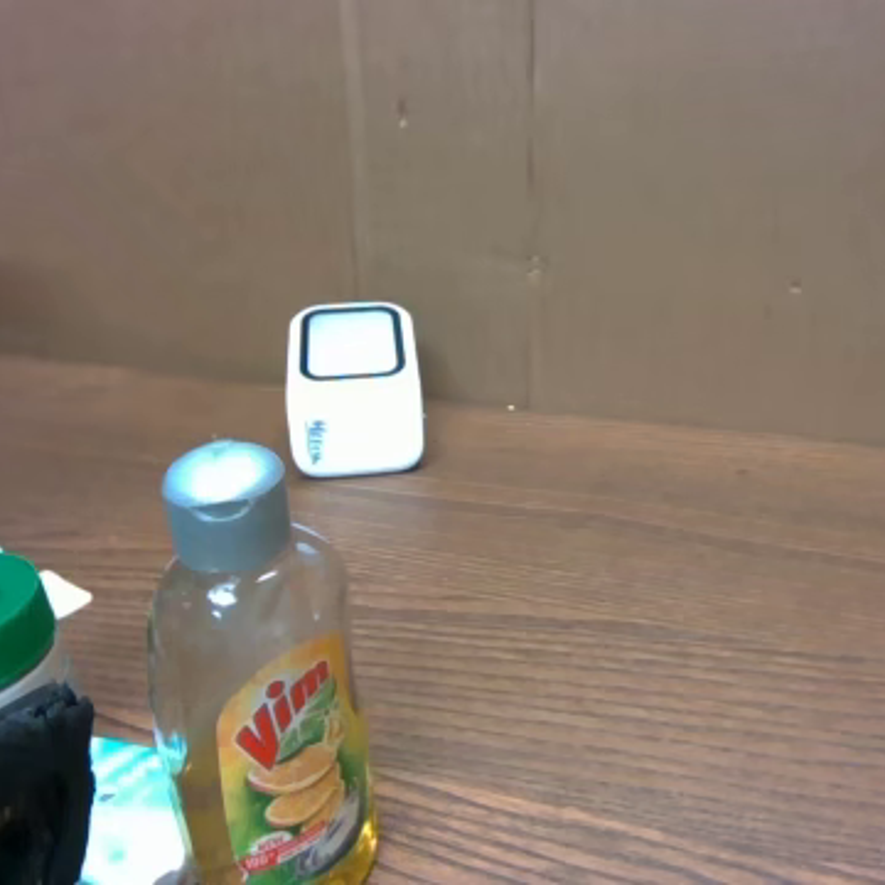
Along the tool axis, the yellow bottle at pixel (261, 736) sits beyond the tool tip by 9.9 centimetres.
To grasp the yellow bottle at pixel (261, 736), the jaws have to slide left.
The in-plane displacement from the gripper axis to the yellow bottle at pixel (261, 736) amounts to 7.4 centimetres to the left and 10.1 centimetres down.
